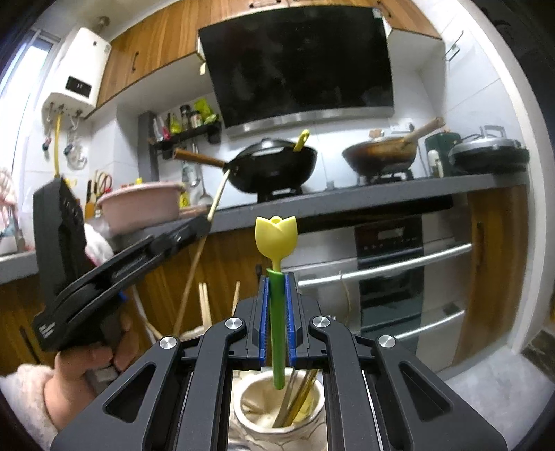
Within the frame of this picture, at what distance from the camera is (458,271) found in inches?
17.92

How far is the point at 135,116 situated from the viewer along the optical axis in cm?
97.8

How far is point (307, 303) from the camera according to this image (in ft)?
0.319

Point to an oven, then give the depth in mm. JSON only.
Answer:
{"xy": [398, 277], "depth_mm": 478}

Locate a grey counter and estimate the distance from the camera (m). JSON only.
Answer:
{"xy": [347, 197], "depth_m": 0.450}

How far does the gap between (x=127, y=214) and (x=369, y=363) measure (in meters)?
0.622

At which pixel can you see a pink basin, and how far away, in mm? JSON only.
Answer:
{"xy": [138, 205], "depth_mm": 489}

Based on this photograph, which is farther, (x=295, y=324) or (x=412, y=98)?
(x=412, y=98)

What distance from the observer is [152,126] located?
103.2cm

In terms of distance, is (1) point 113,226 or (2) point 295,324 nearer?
(2) point 295,324

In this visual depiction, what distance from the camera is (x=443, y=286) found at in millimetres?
465

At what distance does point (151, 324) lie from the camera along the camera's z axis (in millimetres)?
584

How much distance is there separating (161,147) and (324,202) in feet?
3.397

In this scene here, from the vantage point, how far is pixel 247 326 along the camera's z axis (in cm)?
8.2

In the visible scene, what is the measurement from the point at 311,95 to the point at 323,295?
89.7 cm

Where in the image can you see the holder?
(277,406)

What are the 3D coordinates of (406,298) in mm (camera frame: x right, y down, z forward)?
(346, 186, 482)

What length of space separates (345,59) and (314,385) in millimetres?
1152

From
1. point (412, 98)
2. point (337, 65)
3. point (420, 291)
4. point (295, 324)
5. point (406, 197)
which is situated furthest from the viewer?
point (412, 98)

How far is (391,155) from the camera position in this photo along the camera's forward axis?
0.636 metres

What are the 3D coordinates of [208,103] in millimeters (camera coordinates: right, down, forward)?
(-383, -692, 991)
